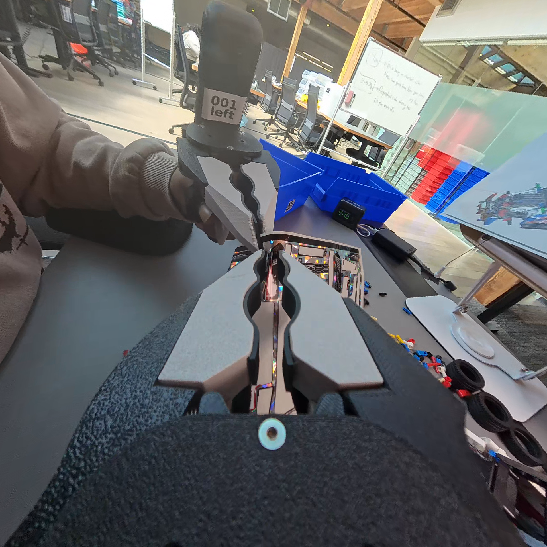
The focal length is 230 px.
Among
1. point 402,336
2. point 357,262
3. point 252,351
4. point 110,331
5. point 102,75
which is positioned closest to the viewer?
point 252,351

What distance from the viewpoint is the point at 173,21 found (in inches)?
126.97

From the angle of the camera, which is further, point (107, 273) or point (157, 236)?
point (157, 236)

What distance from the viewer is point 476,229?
1.218 ft

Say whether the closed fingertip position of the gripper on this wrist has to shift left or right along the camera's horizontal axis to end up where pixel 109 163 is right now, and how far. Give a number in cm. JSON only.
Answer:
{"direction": "left", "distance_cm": 20.4}

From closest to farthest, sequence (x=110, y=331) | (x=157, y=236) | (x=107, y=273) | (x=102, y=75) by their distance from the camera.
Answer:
1. (x=110, y=331)
2. (x=107, y=273)
3. (x=157, y=236)
4. (x=102, y=75)

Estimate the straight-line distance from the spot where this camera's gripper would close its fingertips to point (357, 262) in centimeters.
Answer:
6.2

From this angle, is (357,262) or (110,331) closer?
(357,262)

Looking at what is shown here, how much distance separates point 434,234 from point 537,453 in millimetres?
3863

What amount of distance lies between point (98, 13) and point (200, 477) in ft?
18.461

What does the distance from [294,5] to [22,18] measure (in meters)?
4.809

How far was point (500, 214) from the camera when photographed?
1.168ft

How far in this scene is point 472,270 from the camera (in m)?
2.757

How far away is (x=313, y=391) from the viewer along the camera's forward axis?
0.234 feet

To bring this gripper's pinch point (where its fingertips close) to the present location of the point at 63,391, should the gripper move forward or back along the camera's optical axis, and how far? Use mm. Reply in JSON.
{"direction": "forward", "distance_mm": 36}

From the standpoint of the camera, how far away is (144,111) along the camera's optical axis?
3179 millimetres

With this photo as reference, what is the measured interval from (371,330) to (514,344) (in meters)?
2.642

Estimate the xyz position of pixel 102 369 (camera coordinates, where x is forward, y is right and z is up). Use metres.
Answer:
(0.209, -0.156, -0.087)

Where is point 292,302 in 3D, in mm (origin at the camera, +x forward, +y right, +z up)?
(101, 8, -13)

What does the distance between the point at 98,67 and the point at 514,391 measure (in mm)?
6171

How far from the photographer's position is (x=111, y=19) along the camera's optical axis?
3.646 meters

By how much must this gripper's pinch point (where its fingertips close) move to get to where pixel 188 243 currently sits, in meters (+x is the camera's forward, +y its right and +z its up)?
(0.223, -0.140, 0.035)

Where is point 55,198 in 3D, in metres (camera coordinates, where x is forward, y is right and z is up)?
(0.304, -0.288, 0.099)

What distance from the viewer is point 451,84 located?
13.444ft

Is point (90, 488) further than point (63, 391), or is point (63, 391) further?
point (63, 391)

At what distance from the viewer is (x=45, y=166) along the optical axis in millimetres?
282

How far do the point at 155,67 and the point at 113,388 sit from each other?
674.3 cm
